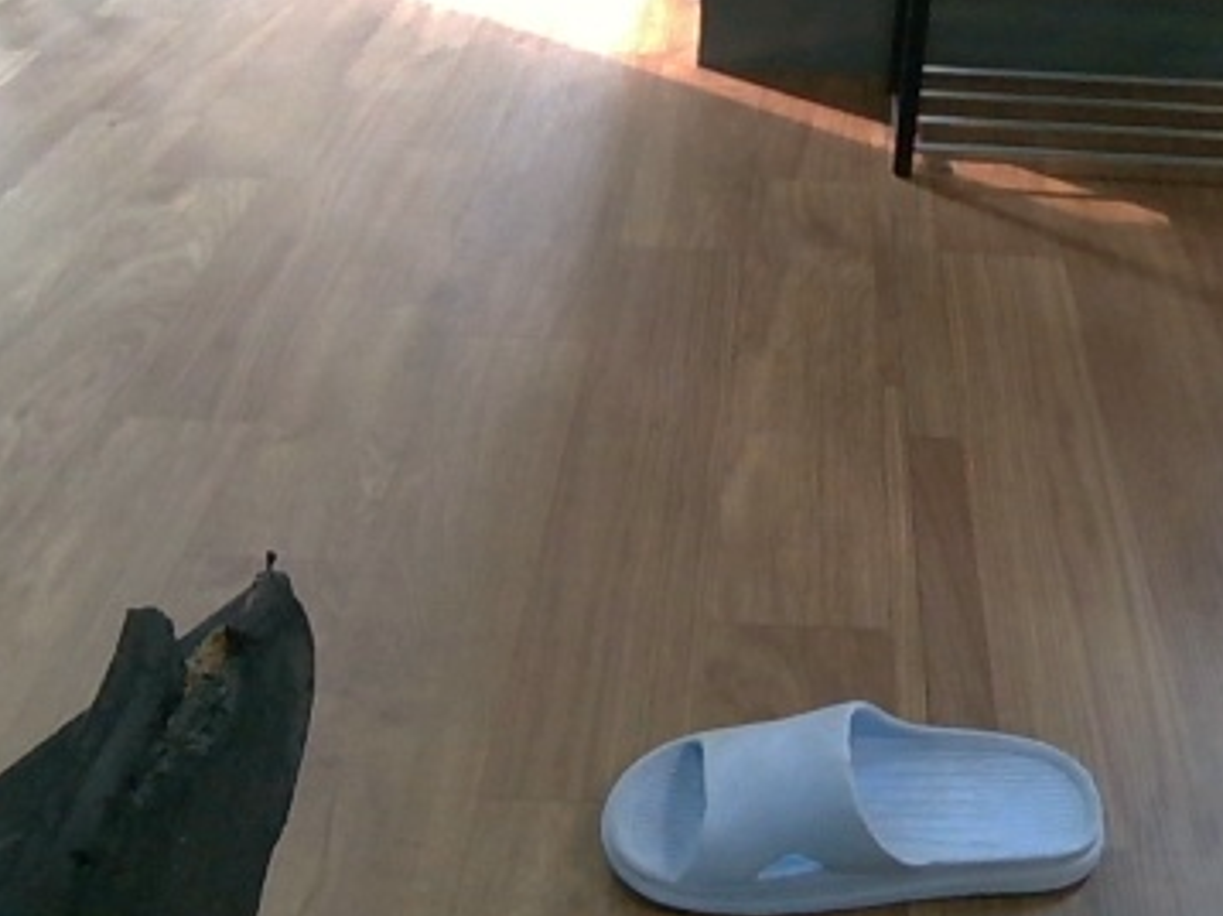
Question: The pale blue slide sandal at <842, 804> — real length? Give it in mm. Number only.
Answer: 242

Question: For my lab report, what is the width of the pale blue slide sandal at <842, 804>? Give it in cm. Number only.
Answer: 8.8

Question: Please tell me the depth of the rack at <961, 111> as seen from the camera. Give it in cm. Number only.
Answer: 135.5

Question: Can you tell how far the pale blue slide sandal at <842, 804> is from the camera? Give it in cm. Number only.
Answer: 61.4

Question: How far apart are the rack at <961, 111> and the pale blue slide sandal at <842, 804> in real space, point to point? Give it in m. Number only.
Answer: 0.878

